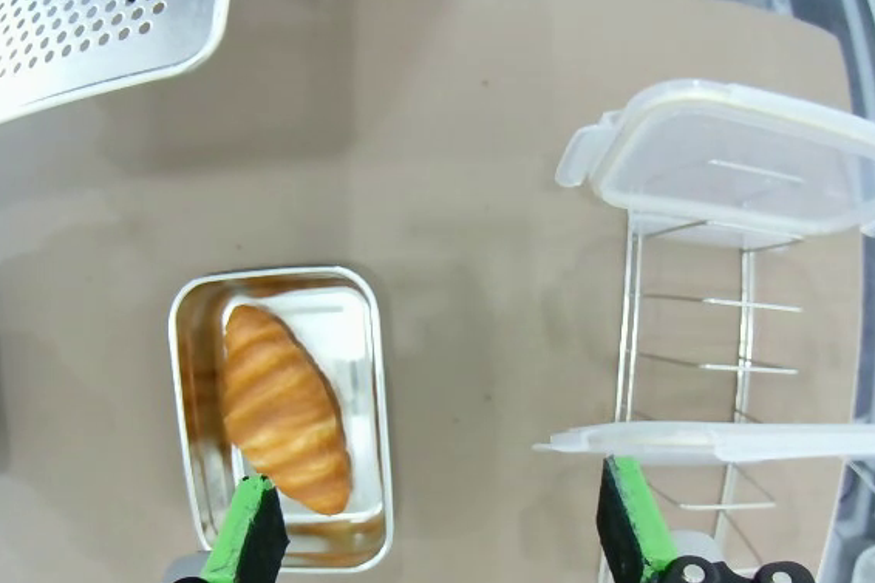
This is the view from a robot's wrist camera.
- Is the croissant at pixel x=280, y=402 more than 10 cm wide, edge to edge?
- no
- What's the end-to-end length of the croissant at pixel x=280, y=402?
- 12.4 cm
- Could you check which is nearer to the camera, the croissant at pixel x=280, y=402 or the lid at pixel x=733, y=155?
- the lid
